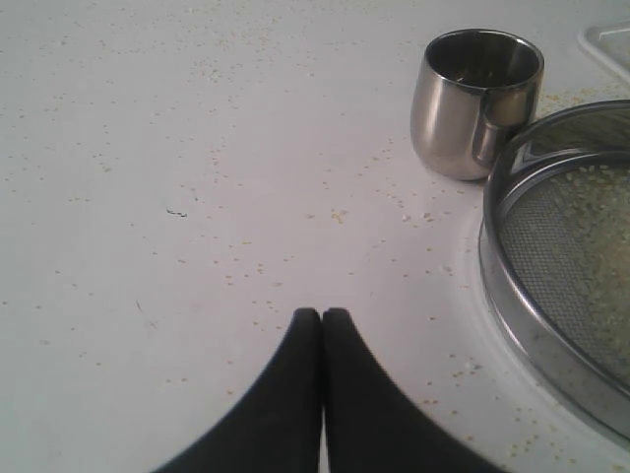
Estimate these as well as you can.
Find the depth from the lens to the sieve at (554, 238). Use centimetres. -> Around 29.0cm
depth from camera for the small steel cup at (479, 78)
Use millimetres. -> Around 322mm
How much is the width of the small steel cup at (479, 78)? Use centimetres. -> Around 7.0cm
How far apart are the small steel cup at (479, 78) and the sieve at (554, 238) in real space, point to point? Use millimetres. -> Around 114mm
